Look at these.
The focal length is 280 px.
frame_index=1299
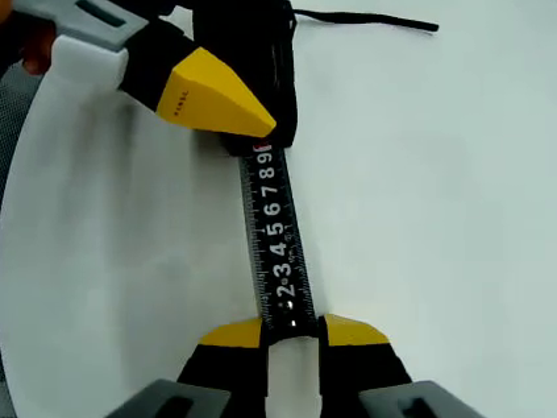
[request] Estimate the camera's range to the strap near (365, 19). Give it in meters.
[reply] 0.188 m
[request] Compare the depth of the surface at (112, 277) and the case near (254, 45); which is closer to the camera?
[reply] the case near (254, 45)
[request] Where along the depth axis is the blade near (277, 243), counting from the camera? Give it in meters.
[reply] 0.123 m
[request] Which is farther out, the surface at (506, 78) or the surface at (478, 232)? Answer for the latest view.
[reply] the surface at (506, 78)
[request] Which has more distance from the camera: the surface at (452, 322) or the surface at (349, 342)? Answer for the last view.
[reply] the surface at (452, 322)
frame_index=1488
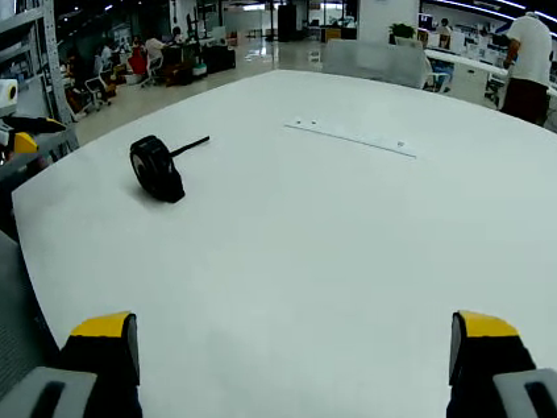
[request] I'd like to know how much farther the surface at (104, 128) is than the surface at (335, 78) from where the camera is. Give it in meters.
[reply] 1.861 m
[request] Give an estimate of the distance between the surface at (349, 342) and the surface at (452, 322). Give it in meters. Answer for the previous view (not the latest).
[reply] 0.078 m
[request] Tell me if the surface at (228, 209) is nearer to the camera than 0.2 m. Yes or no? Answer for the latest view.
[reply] no
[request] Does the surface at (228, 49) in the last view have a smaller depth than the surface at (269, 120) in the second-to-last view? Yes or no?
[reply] no
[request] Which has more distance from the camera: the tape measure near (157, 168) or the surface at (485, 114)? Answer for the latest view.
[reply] the surface at (485, 114)
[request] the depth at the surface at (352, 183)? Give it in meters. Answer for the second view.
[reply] 0.410 m
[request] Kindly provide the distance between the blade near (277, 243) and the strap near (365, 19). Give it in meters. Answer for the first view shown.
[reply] 0.202 m
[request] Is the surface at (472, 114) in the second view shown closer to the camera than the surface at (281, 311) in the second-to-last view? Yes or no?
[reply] no
